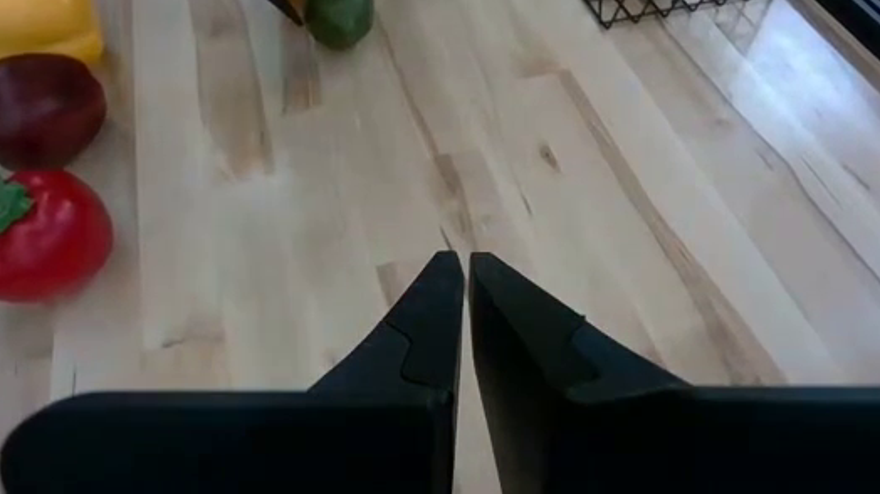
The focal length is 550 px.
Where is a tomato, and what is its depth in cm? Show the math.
Pixel: (32, 225)
Opposite edges: (27, 172), (27, 301)
Size in the image = 301 − 172 = 129 px
True size ≈ 6.5 cm
Distance = focal length × true size ÷ size in the image = 550 × 6.5 ÷ 129 = 27.7 cm
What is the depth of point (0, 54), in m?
0.34
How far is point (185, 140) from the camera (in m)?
0.36
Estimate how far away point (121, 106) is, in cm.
38.1
